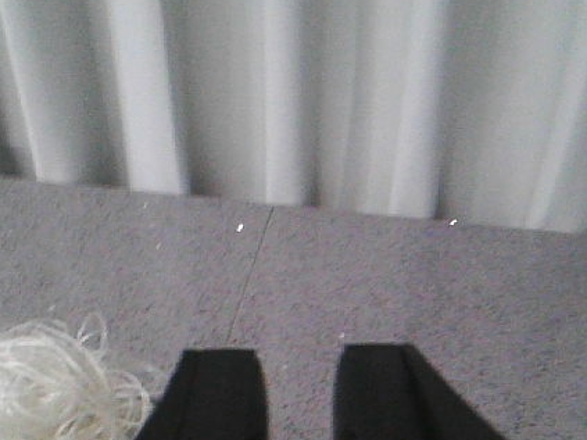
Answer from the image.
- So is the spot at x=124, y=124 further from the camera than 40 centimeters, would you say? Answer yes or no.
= yes
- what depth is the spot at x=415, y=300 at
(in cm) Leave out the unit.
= 60.5
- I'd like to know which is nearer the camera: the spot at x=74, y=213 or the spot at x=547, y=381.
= spot at x=547, y=381
